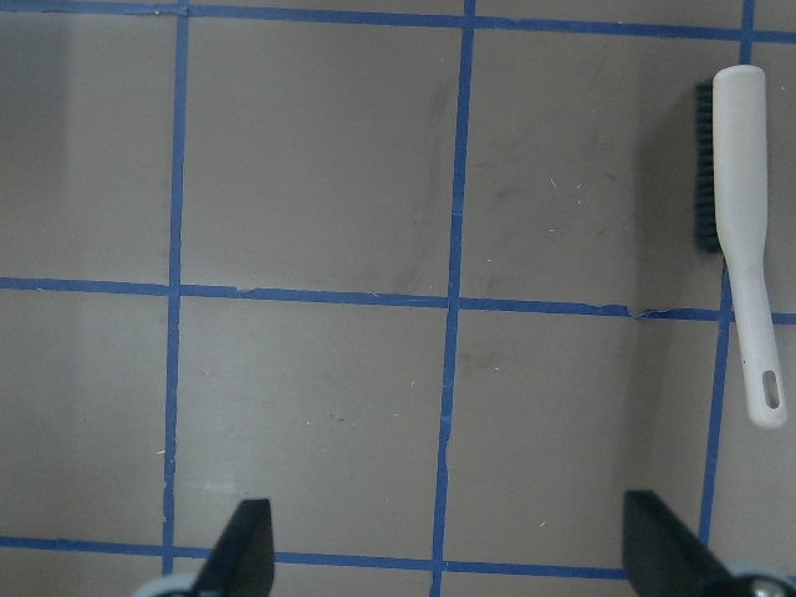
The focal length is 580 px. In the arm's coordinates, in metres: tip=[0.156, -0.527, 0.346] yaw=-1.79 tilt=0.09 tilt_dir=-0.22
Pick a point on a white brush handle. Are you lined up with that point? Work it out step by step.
White brush handle: at (739, 86)
Going straight down, the gripper lands at: (418, 362)
Offset right in the image ≈ 0.250 m
Offset up in the image ≈ 0.213 m
Image right, in the arm's axes = (cos(yaw), sin(yaw)) = (cos(-1.79), sin(-1.79)) = (-0.217, -0.976)
Image up, in the arm's axes = (-sin(yaw), cos(yaw)) = (0.976, -0.217)
Move = offset right × image right + offset up × image up = 0.250 × (-0.217, -0.976) + 0.213 × (0.976, -0.217) = (0.154, -0.290) m
Target = tip + move = (0.156, -0.527) + (0.154, -0.290) = (0.310, -0.817) m
Distance to move = √(0.154² + (-0.290)²) = 0.328 m
Lined up (within 0.02 m)? 0.328 ≥ 0.02, so no
